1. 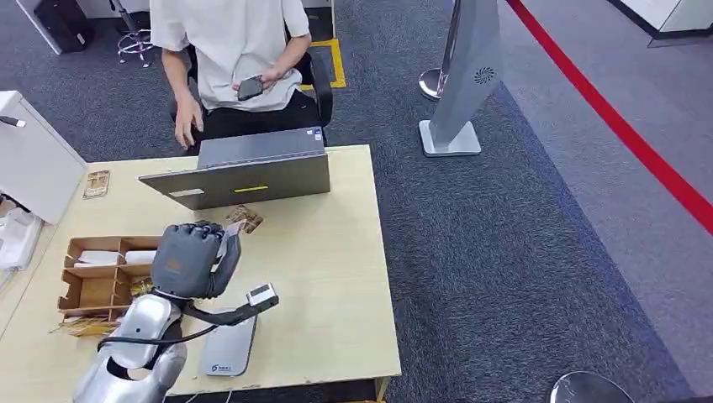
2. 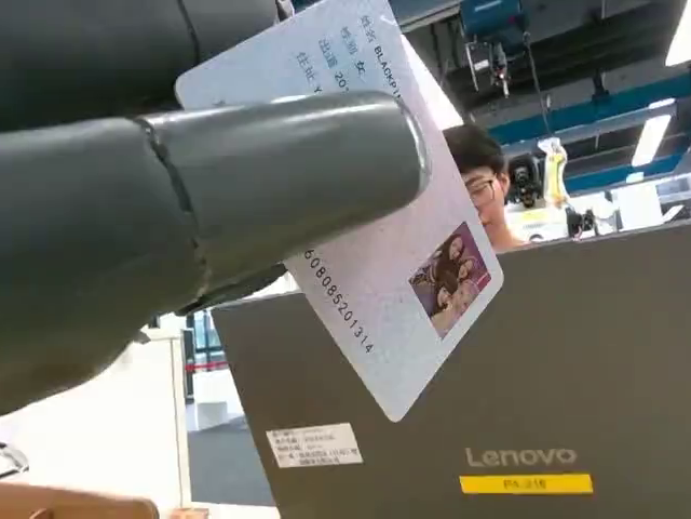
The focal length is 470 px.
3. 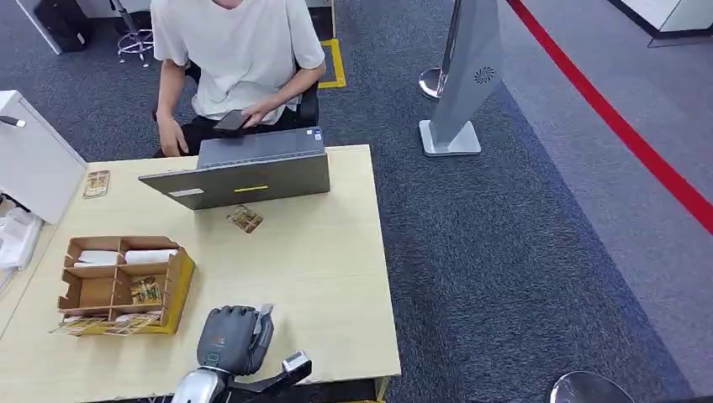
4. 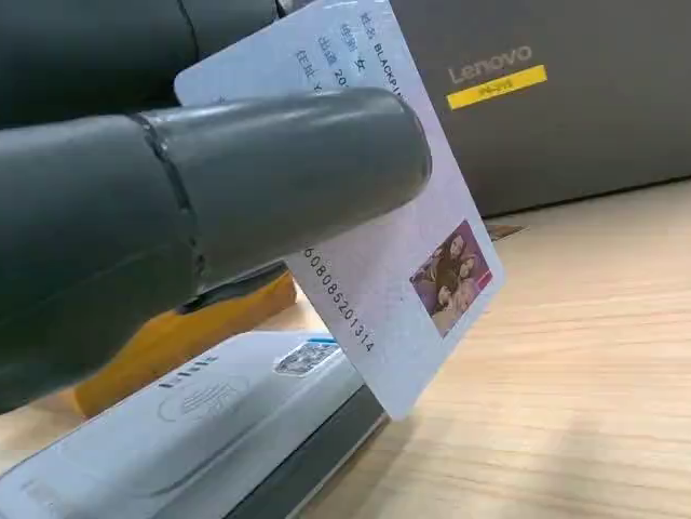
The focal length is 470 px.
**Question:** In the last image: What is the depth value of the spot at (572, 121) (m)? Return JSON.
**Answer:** {"answer_m": 0.342}

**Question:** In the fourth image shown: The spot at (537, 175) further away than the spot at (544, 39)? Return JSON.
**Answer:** {"answer": true}

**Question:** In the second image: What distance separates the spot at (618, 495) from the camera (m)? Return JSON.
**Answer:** {"answer_m": 0.245}

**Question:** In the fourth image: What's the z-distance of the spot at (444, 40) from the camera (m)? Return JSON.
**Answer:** {"answer_m": 0.340}

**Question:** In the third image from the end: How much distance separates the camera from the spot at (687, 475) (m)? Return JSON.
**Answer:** {"answer_m": 0.232}

